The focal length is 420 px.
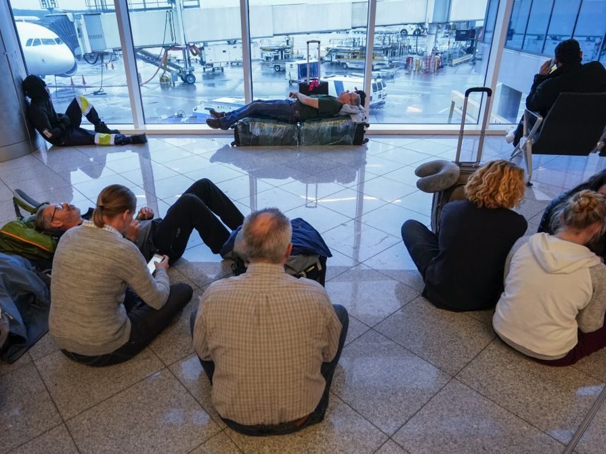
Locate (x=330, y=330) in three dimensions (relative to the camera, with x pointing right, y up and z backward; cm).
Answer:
(9, -36, -147)

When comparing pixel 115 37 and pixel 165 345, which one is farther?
pixel 115 37

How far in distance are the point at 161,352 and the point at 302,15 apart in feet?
16.6

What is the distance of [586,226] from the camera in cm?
177

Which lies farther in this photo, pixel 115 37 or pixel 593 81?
pixel 115 37

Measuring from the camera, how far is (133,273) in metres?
1.81

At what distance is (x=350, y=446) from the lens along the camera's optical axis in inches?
63.8

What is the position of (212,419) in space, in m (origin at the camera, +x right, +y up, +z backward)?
(-0.37, -0.79, -1.75)

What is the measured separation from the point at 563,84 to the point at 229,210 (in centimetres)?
346

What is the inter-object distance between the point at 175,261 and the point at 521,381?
212 cm

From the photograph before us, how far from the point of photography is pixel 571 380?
1.90 m

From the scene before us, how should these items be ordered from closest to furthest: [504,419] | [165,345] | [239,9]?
[504,419]
[165,345]
[239,9]

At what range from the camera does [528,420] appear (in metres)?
1.71

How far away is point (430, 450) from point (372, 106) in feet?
17.3

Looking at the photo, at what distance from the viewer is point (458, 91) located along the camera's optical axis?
6.22 m

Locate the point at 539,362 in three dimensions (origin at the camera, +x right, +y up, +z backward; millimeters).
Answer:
(1129, -648, -1981)

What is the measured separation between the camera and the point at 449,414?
1.75 meters

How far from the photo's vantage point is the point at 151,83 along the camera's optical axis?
6133 millimetres

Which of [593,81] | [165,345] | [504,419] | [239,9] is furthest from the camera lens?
[239,9]

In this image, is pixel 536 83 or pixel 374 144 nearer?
pixel 536 83

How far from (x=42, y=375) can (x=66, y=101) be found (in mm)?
5202

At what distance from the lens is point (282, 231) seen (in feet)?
4.53

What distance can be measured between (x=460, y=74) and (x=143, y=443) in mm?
6173
